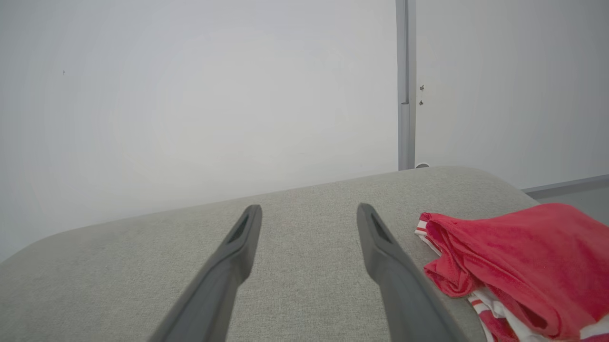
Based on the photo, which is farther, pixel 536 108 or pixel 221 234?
pixel 536 108

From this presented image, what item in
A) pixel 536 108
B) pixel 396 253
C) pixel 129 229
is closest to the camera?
pixel 396 253

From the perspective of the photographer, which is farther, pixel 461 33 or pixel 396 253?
pixel 461 33

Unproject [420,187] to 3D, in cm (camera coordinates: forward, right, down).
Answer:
(40.5, 20.2, 3.1)

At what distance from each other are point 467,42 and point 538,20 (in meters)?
0.19

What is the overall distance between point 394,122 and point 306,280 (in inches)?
19.17

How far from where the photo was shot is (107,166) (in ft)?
2.08

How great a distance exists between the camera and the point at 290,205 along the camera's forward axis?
418mm

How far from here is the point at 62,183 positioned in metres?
0.65

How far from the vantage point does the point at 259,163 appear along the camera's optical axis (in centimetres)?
64.6

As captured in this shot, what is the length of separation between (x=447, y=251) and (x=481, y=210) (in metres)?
0.14

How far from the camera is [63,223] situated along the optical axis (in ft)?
2.31

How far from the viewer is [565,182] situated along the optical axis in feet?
2.47

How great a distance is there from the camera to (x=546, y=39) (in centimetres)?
56.9

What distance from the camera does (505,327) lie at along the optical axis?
0.18 metres

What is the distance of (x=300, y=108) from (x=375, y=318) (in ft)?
1.57

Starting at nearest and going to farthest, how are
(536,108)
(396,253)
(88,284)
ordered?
(396,253) < (88,284) < (536,108)

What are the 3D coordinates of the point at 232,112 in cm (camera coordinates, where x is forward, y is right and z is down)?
(58.8, -17.8, -14.4)

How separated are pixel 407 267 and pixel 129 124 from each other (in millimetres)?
719

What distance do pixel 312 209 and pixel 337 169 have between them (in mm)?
288

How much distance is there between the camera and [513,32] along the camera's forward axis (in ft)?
1.84

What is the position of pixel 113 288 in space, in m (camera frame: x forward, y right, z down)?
(0.318, -0.266, 0.165)

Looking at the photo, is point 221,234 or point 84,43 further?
point 84,43
